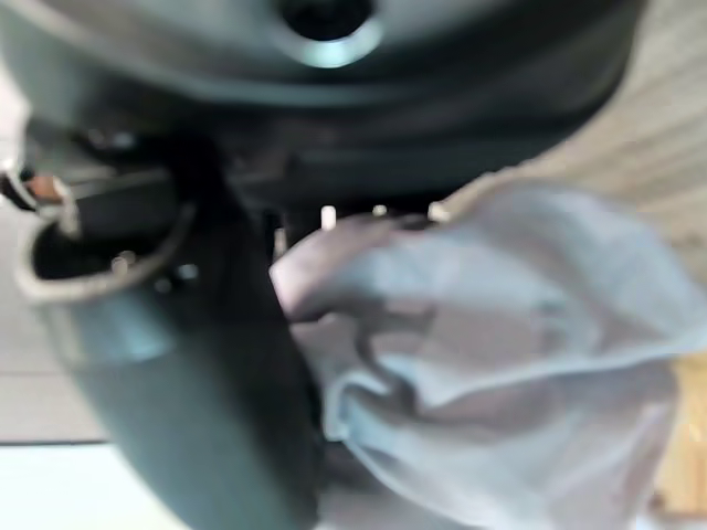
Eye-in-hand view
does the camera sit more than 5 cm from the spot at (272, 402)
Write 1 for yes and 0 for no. 1
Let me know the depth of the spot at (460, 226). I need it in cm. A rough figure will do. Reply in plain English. The camera sees the spot at (460, 226) at a depth of 9 cm.
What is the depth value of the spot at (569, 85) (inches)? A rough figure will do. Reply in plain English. The spot at (569, 85) has a depth from the camera of 3 in.
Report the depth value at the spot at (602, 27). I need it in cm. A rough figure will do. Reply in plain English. Looking through the camera, the spot at (602, 27) is about 7 cm away.
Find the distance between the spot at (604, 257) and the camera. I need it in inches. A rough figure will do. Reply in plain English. Measured from the camera, the spot at (604, 257) is 4 in away.
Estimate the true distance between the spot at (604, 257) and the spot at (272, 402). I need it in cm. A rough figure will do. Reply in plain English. In the real scene, the spot at (604, 257) and the spot at (272, 402) are separated by 11 cm, point to point.
